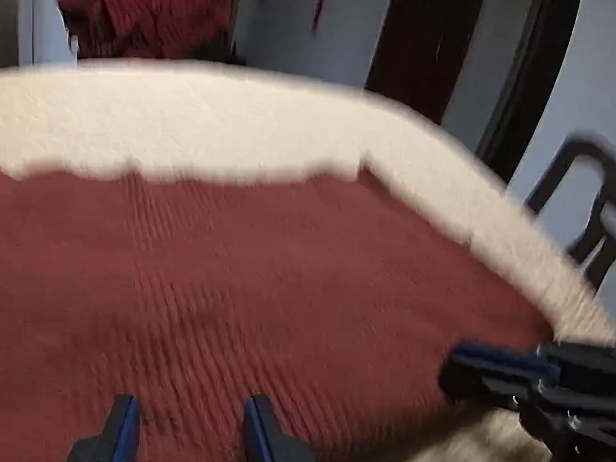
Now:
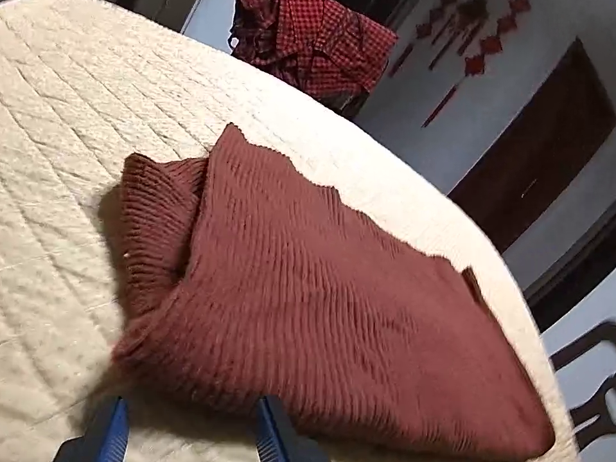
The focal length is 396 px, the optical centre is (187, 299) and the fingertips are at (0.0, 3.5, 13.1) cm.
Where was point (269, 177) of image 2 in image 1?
[28, 211]
